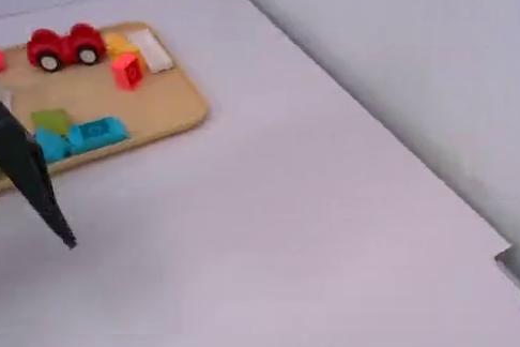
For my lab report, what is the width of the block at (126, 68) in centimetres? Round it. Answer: Roughly 3 cm.
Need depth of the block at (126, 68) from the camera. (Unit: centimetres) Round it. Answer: The camera is 52 cm from the block at (126, 68).
